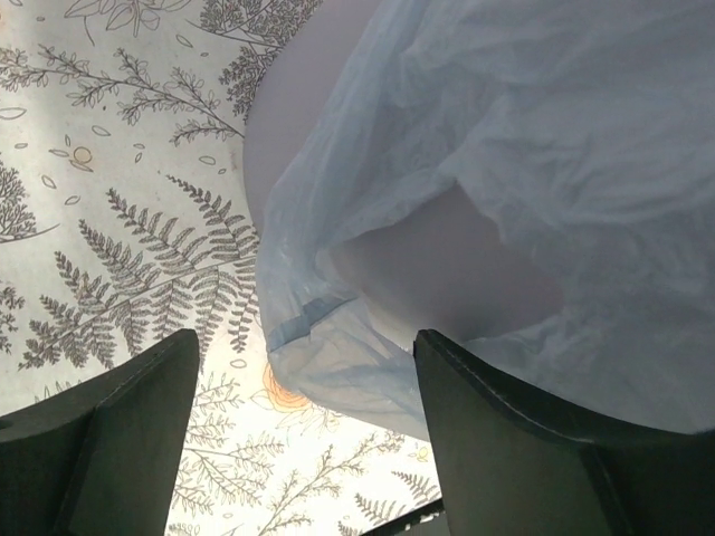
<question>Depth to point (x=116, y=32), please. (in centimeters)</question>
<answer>approximately 21.6 centimeters</answer>
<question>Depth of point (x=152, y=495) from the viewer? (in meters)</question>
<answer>approximately 0.102 meters</answer>
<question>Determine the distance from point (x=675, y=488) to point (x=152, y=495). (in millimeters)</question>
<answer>approximately 97 millimeters</answer>
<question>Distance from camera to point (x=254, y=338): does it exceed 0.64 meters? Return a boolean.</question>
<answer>false</answer>
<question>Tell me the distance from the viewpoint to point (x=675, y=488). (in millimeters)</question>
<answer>approximately 51 millimeters</answer>
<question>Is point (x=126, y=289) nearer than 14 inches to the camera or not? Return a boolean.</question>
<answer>true</answer>
